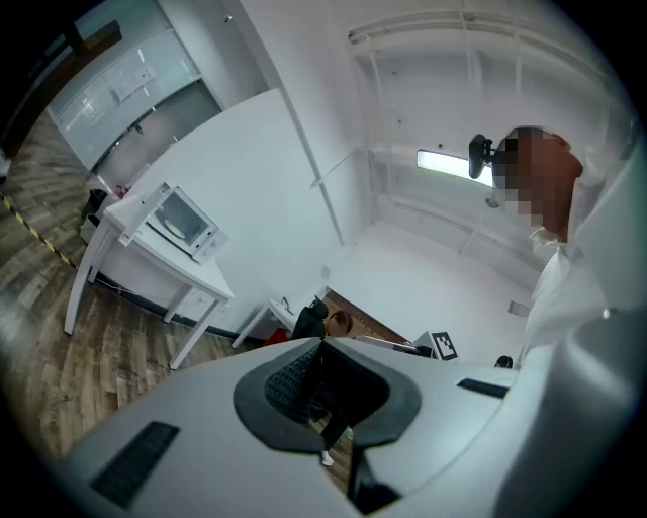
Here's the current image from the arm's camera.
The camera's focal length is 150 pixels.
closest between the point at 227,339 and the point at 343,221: The point at 227,339.
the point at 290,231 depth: 1.71 m.
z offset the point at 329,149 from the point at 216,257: 0.27 m.
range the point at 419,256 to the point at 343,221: 1.36 m.
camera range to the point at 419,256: 2.25 m.
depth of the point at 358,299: 2.21 m.
